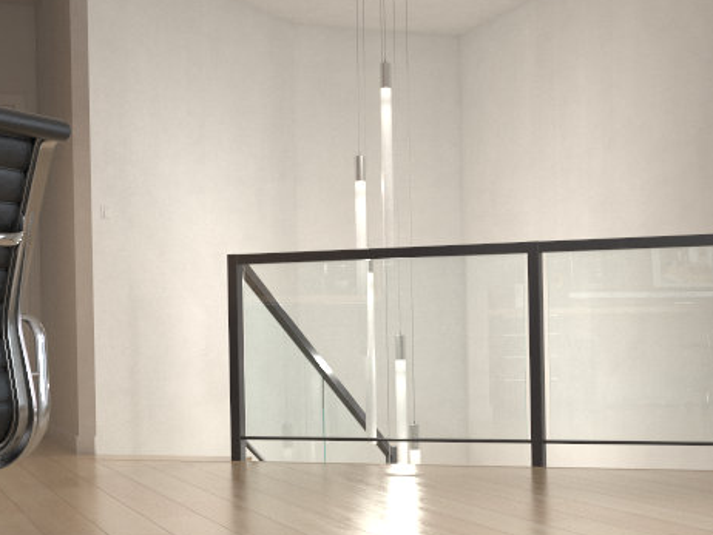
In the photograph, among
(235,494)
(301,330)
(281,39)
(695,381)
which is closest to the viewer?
(235,494)

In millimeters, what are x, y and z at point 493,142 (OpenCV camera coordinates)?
(926, -844, 9260)

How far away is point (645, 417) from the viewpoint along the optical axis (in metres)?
5.81

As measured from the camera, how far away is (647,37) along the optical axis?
7395 millimetres

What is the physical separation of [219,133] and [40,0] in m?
1.34

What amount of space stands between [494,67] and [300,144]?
4.63 feet

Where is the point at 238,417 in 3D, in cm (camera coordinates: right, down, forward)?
(-57, 73, 666)

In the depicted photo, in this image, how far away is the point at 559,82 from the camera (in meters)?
8.36

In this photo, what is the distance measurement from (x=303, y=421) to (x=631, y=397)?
161 cm

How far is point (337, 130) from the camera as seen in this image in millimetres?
9469

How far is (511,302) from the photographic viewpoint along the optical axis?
6095 millimetres

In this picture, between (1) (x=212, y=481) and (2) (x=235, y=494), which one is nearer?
(2) (x=235, y=494)

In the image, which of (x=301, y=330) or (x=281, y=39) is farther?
(x=281, y=39)

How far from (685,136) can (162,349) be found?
10.3 feet

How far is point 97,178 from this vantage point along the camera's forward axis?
736 centimetres

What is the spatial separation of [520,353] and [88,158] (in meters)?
2.64

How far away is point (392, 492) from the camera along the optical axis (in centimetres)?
519

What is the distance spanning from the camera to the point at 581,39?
8.10m

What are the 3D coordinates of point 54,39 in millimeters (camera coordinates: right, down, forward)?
(-1697, -1286, 7979)

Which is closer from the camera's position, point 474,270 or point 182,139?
point 474,270

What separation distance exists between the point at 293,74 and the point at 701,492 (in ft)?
17.2

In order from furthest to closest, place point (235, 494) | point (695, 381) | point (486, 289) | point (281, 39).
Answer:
point (281, 39)
point (486, 289)
point (695, 381)
point (235, 494)

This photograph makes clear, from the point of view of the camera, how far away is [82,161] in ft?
24.1
